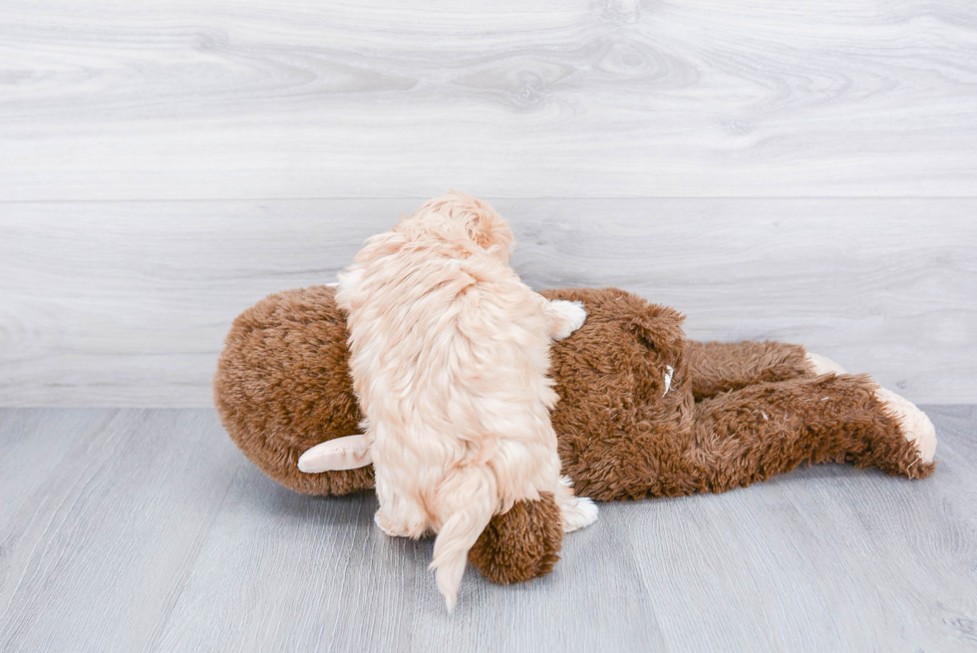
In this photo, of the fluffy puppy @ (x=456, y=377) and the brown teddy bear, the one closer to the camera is the fluffy puppy.
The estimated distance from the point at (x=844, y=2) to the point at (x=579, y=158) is 273 millimetres.
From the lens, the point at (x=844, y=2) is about 799 millimetres away.
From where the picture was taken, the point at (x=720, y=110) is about 825 millimetres away.
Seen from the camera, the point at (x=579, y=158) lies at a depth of 834 millimetres.
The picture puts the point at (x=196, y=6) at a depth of 803 millimetres.
